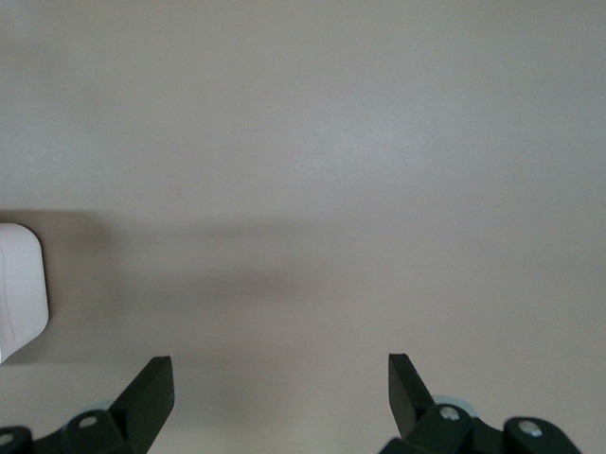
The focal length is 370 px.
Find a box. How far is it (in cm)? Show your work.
Location: (19, 294)
Opposite edges: (24, 227), (24, 345)
Size in pixels = 345 - 227 = 118 px
True size ≈ 18.0 cm
Depth = focal length · true size / size in pixels = 370 · 18.0 / 118 = 56.4 cm
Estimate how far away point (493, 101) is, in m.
0.557
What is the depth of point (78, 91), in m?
0.564
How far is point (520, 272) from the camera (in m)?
0.593
